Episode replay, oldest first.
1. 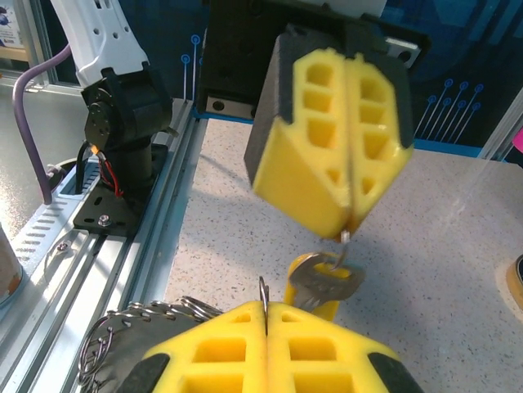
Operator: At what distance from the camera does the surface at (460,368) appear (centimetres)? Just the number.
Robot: 30.7
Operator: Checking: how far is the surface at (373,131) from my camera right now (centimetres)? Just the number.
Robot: 10.8
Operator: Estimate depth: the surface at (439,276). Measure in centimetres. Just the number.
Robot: 39.9
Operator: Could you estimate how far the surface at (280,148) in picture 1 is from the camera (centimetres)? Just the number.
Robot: 10.2
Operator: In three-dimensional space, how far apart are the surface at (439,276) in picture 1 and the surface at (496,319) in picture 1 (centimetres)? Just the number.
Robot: 7.0
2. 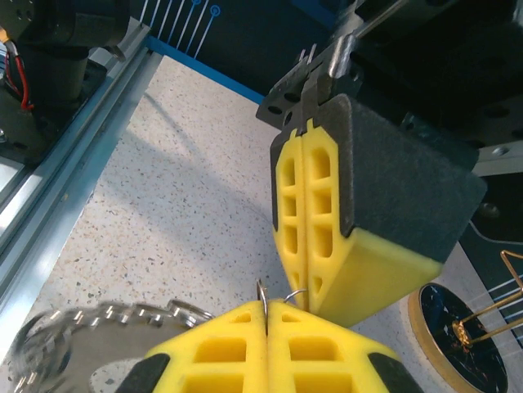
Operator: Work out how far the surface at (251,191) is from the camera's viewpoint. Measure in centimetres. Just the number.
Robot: 42.7
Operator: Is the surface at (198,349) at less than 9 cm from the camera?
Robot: Yes
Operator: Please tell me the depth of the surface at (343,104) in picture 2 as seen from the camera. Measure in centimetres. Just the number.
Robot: 8.5
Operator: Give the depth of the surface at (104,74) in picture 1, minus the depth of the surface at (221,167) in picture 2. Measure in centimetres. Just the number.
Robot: -10.7
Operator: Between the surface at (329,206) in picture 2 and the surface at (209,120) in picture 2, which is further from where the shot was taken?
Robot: surface at (209,120) in picture 2
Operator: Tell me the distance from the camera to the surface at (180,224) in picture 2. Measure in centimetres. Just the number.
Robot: 32.7
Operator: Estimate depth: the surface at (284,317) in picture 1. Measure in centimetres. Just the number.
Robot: 8.1
